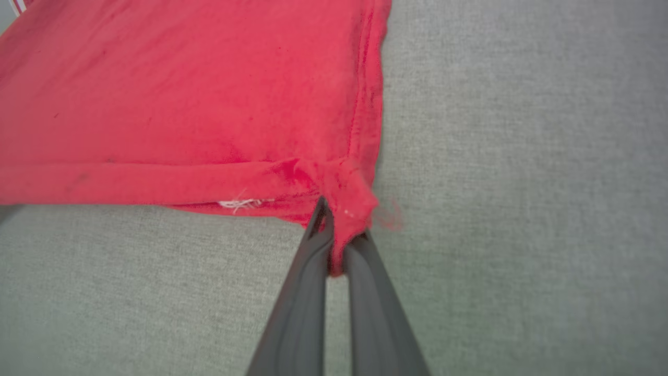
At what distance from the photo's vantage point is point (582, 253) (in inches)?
4.29

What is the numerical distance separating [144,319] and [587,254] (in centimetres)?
23.0

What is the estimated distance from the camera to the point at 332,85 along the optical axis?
0.147 metres

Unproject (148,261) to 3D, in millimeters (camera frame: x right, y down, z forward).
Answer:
(-109, 45, 149)

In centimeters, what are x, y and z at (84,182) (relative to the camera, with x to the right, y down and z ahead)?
(-16.4, -0.2, 16.4)

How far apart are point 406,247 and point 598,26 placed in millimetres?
170

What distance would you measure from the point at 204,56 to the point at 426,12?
0.497ft

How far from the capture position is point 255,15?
180 mm

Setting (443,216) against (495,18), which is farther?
(495,18)

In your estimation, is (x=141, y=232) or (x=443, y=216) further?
(x=141, y=232)

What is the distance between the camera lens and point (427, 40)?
0.153 metres

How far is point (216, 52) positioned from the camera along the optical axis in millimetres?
177

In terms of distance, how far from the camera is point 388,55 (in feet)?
0.508

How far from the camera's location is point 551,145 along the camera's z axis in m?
0.123

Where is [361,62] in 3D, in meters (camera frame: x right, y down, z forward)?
(0.017, -0.073, 0.151)

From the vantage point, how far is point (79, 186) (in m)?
0.164

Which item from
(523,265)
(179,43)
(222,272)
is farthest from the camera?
(179,43)

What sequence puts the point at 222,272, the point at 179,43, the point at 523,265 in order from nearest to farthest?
the point at 523,265 → the point at 222,272 → the point at 179,43

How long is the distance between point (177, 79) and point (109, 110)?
57 millimetres

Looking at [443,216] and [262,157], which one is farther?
[262,157]

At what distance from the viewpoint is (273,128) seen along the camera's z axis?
15.1 centimetres

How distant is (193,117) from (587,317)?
230mm

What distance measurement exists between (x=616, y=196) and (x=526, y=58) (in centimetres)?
8.3
